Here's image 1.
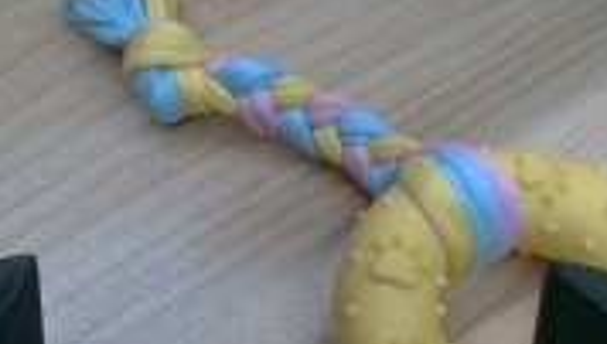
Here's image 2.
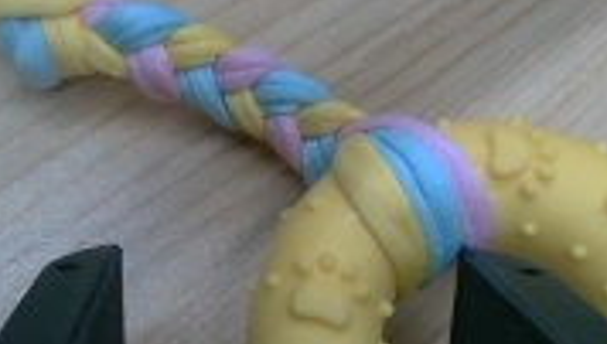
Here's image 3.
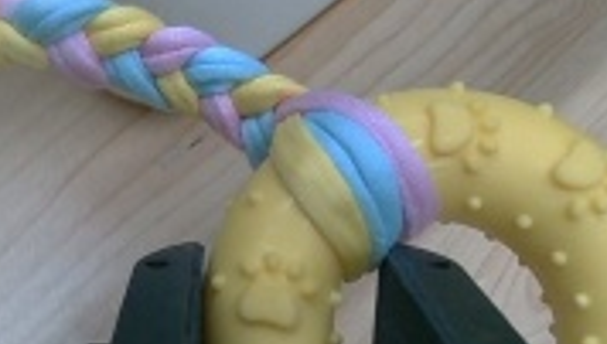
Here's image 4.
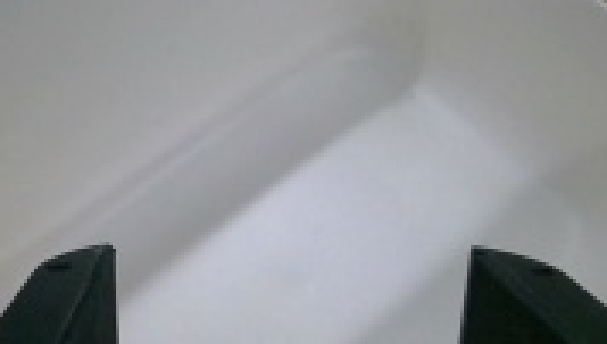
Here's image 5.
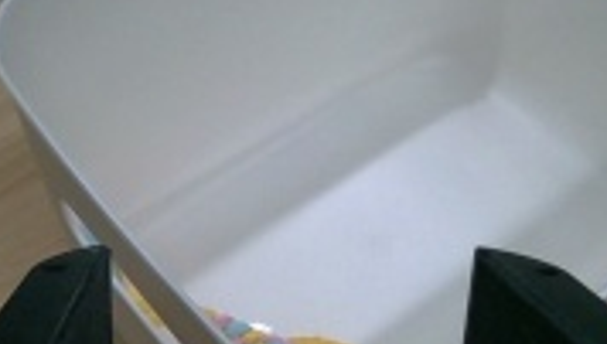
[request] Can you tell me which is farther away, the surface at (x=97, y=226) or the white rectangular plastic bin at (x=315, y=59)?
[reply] the white rectangular plastic bin at (x=315, y=59)
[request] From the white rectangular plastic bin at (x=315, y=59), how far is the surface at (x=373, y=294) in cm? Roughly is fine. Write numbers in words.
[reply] twelve centimetres
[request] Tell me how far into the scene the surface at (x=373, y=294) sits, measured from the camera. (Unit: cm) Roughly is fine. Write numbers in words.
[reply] thirty-four centimetres
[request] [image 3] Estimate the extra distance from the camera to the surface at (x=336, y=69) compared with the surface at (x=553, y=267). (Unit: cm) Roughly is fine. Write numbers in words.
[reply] fifteen centimetres
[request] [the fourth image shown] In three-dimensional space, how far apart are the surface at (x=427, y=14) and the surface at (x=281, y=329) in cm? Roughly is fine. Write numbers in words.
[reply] fifteen centimetres
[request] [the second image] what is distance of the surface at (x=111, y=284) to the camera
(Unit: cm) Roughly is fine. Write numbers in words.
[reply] nine centimetres
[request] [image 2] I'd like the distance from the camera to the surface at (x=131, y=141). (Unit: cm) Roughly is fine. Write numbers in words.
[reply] twelve centimetres
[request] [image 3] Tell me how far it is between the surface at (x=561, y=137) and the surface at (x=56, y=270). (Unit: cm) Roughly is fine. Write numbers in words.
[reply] sixteen centimetres
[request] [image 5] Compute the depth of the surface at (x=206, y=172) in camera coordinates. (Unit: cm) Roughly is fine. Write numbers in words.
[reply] thirty-six centimetres
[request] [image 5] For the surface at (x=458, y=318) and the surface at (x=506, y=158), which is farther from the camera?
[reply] the surface at (x=506, y=158)
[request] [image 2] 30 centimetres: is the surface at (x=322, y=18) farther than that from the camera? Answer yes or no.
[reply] no
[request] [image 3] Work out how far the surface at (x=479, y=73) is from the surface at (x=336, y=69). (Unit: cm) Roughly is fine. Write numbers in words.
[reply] five centimetres
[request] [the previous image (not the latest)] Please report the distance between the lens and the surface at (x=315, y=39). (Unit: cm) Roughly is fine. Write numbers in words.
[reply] thirty-five centimetres
